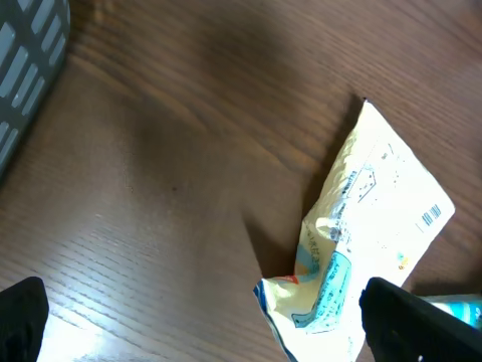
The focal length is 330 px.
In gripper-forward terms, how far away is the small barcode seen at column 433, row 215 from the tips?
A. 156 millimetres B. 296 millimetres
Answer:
A
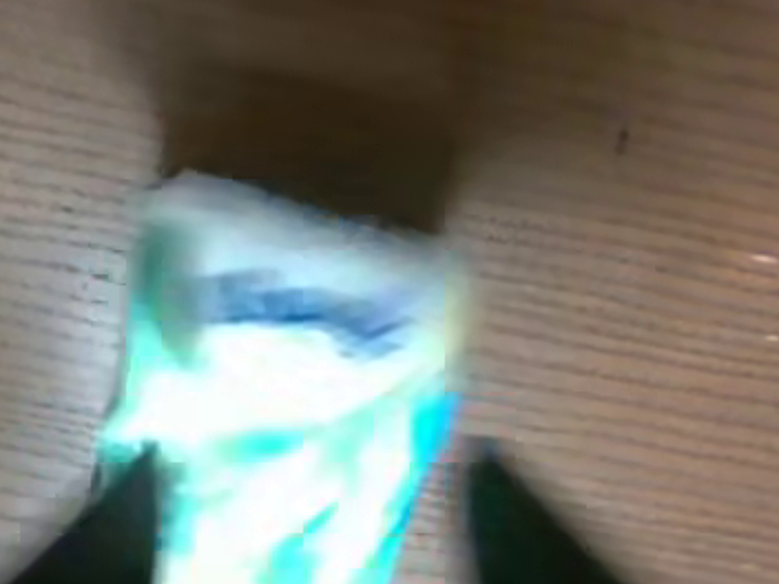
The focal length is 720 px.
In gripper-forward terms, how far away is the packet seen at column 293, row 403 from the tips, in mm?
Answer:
15 millimetres
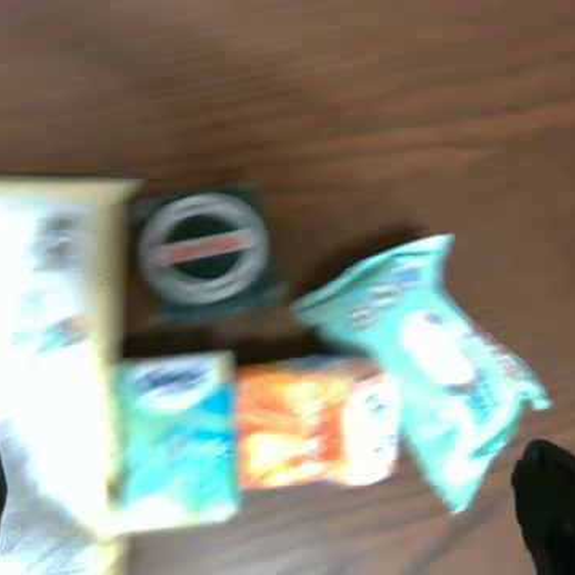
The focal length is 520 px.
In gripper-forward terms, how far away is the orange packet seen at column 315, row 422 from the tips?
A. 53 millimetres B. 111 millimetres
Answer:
B
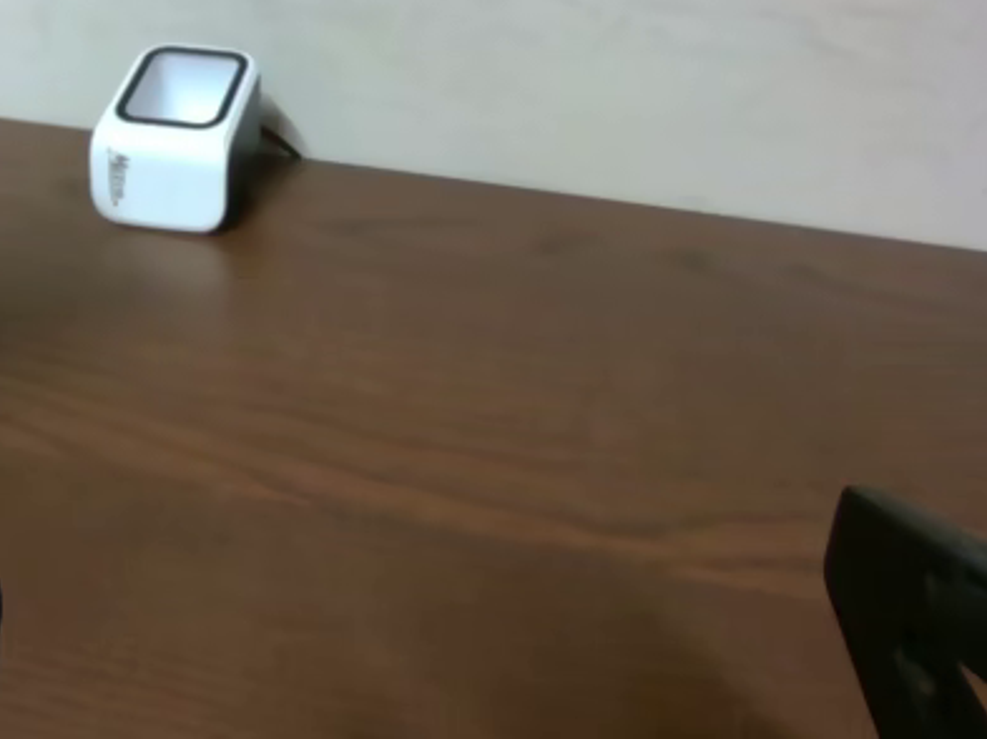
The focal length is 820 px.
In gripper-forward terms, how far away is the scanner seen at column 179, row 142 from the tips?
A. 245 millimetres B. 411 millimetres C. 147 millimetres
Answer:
B
